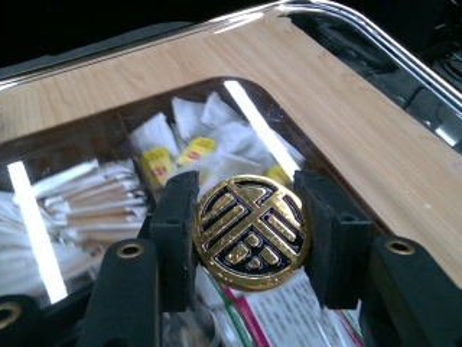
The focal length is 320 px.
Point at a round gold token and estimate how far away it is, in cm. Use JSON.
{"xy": [251, 237], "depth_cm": 8.6}
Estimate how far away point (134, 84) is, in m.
0.385
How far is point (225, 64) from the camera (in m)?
0.413
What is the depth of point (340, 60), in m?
0.423
